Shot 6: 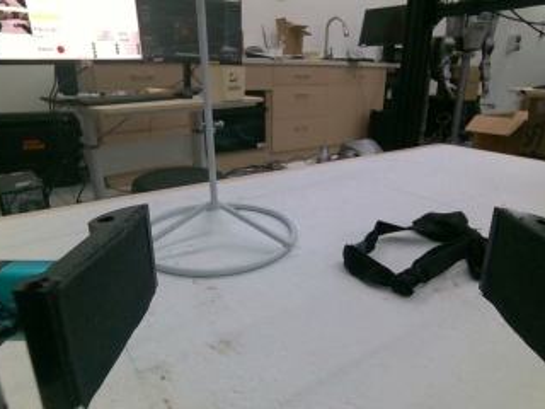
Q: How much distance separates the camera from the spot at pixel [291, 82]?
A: 2.96 meters
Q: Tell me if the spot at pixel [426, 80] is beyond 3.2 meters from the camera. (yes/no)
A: no
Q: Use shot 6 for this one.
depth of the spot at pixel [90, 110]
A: 1.32 meters
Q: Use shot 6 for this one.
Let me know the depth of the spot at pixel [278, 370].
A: 0.18 meters
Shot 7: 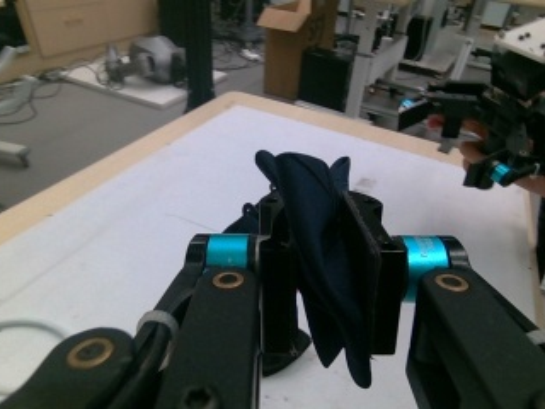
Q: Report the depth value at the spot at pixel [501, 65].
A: 0.32 meters
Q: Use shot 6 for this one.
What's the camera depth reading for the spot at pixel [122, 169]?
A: 1.80 meters
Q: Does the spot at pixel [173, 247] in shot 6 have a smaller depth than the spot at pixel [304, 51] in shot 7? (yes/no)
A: yes
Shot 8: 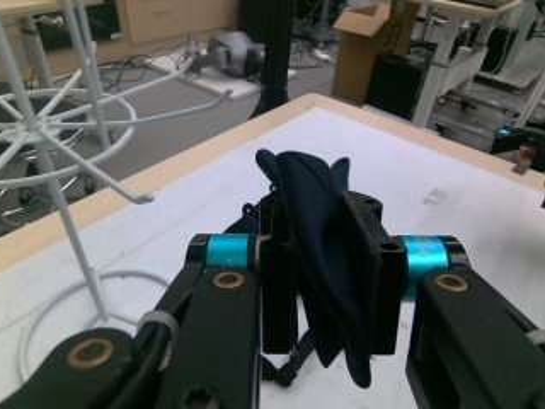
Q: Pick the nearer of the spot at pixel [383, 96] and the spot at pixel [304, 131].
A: the spot at pixel [304, 131]
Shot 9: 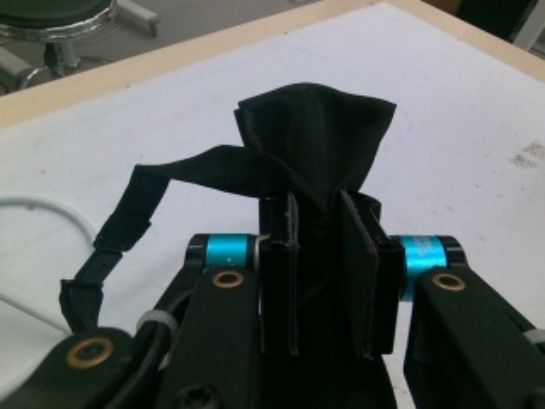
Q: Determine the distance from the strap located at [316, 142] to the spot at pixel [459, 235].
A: 0.23 meters
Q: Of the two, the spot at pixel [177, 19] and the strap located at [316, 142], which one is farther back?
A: the spot at pixel [177, 19]
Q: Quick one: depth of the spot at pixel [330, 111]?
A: 0.09 meters
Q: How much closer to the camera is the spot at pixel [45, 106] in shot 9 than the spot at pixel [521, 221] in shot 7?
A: 0.13 meters
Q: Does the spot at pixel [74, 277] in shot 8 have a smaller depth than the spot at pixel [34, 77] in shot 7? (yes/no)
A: yes
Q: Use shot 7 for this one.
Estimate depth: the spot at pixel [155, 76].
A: 2.32 meters
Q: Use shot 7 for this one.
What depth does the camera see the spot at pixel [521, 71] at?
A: 0.31 meters
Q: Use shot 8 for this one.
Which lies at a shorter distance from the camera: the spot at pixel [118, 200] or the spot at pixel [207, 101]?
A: the spot at pixel [118, 200]
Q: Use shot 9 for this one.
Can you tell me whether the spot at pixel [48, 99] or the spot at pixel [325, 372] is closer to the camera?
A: the spot at pixel [325, 372]
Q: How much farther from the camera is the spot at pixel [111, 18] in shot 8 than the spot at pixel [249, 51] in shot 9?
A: 2.10 meters
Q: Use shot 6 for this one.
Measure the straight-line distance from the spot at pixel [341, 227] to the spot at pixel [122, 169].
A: 1.68 meters
